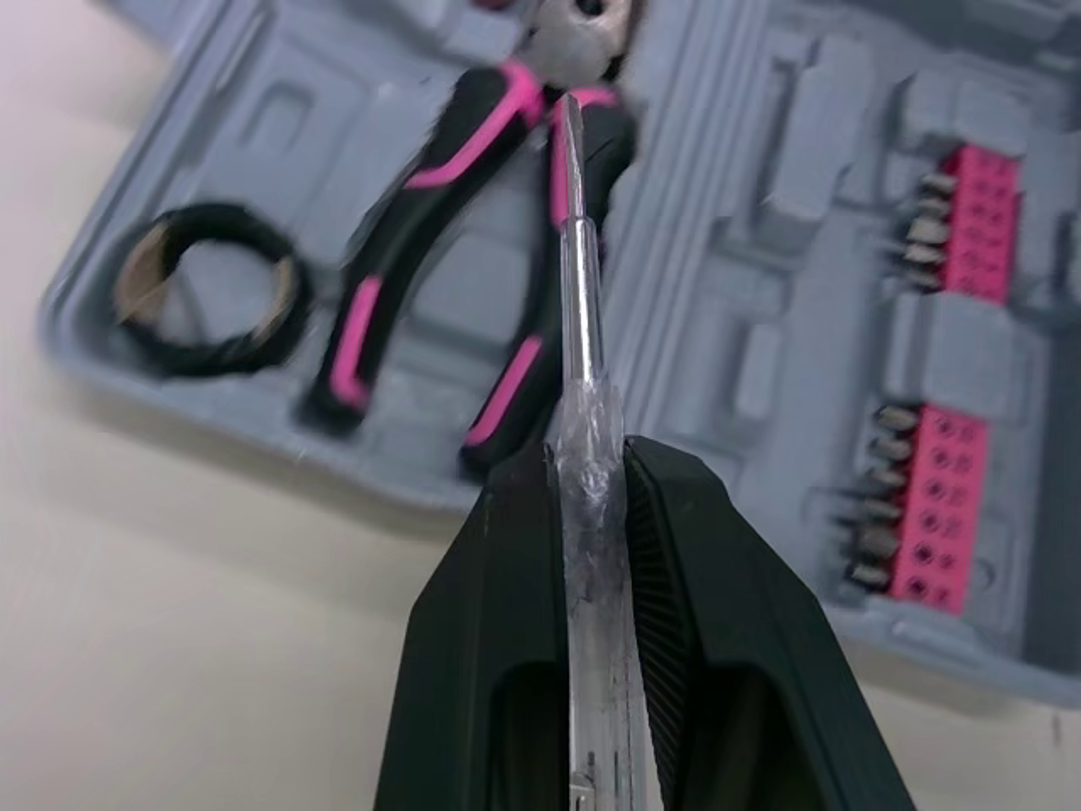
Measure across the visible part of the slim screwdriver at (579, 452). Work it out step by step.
Real size: about 1.0 cm
Edge pixels: (553, 454), (622, 451)
Size in pixels = sqrt((622 - 553)^2 + (454 - 451)^2) = 69 px
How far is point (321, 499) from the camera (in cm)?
14.3
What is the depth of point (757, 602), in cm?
6.3
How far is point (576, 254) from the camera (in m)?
0.122
